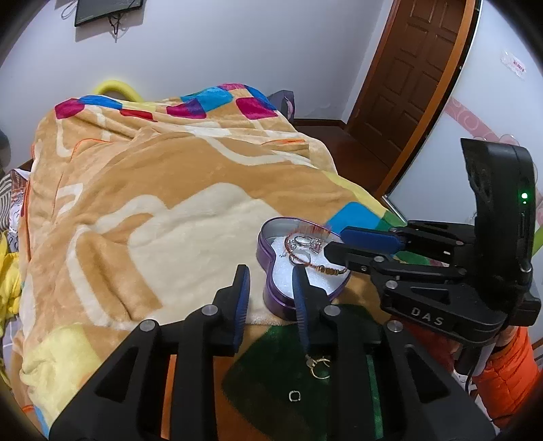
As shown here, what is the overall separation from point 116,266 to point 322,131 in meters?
2.020

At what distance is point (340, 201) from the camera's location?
0.960 feet

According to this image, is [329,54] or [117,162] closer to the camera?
[117,162]

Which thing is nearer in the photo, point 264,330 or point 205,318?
point 205,318

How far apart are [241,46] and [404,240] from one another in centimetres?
141.1

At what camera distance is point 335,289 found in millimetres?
162

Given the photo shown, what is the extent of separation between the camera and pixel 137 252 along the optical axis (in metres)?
0.177

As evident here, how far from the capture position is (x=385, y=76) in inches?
52.93

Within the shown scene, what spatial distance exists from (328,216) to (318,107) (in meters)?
1.813

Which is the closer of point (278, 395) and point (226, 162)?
point (278, 395)

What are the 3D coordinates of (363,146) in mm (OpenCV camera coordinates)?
(918, -721, 1863)

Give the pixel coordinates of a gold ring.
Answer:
(319, 368)

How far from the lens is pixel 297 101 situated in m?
1.562

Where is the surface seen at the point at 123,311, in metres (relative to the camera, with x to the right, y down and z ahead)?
(-0.129, 0.081, 0.133)

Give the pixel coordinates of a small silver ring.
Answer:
(294, 396)

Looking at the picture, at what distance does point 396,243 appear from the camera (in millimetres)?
148

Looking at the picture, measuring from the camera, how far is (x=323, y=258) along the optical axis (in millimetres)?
201

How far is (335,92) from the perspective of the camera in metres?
1.646

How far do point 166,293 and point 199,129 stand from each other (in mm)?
452
